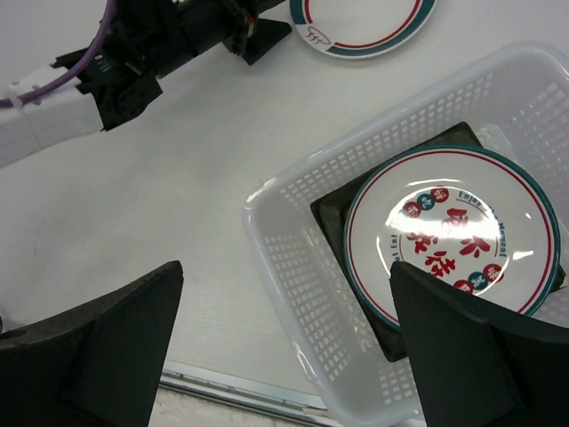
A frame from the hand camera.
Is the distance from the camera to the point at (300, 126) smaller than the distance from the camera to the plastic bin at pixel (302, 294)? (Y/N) N
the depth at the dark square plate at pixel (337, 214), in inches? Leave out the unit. 16.2
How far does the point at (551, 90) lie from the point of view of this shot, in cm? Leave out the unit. 32.7
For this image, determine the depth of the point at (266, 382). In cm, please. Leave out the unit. 44.5
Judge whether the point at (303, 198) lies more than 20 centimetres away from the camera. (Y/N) Y
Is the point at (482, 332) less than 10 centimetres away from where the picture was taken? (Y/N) Y
